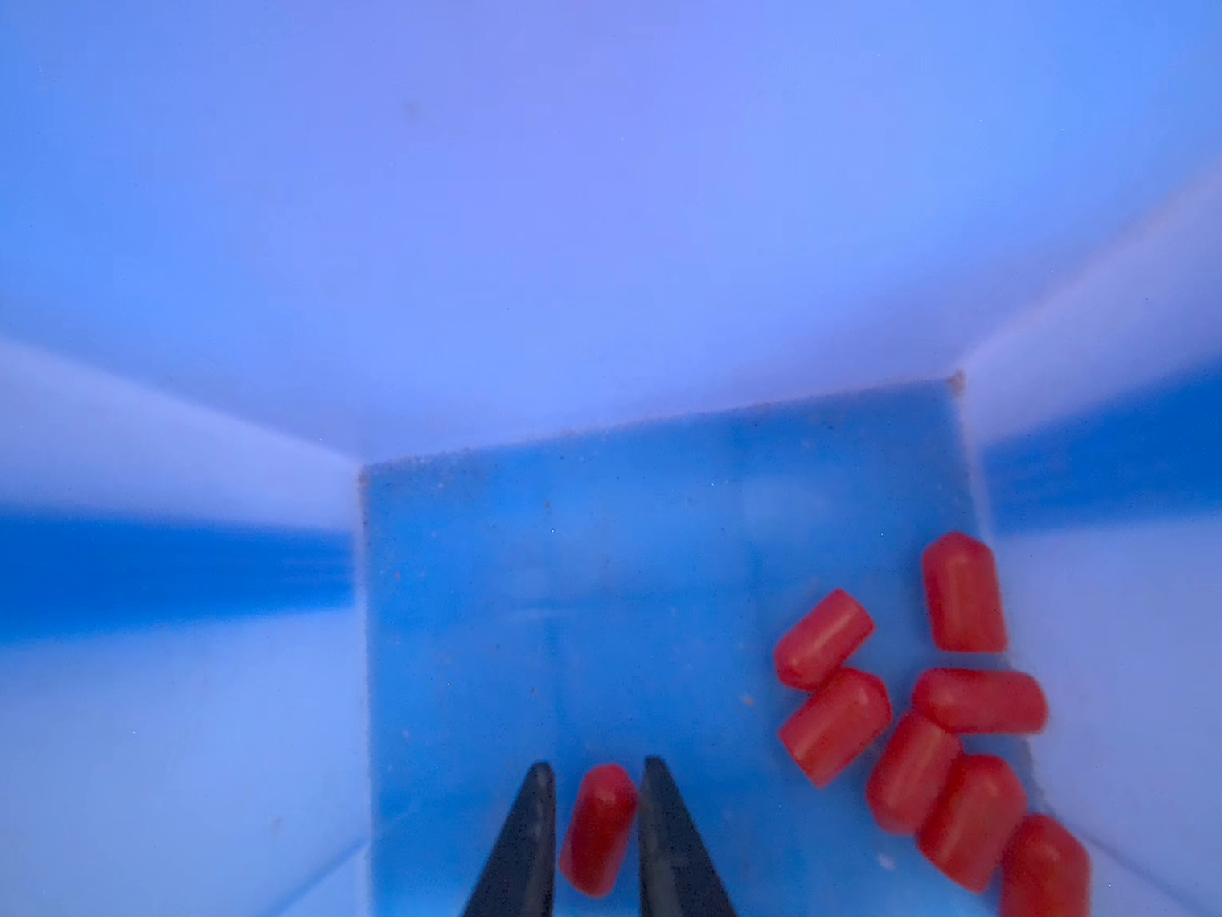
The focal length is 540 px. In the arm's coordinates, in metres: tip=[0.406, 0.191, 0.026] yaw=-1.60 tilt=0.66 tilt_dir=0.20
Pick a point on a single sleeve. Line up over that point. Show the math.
Single sleeve: at (598, 830)
Where the gripper would land: (616, 767)
Gap right in the picture ≈ -0.003 m
Gap up in the picture ≈ -0.010 m
Picture right, in the arm's axes = (cos(yaw), sin(yaw)) = (cos(-1.60), sin(-1.60)) = (-0.029, -1.000)
Picture up, in the arm's axes = (-sin(yaw), cos(yaw)) = (1.000, -0.029)
Move = gap right × picture right + gap up × picture up = -0.003 × (-0.029, -1.000) + (-0.010) × (1.000, -0.029) = (-0.010, 0.003) m
Target = tip + move = (0.406, 0.191) + (-0.010, 0.003) = (0.396, 0.194) m
Length of the move = √((-0.010)² + 0.003²) = 0.010 m
Lined up before the move (within 0.02 m)? 0.010 < 0.02, so yes
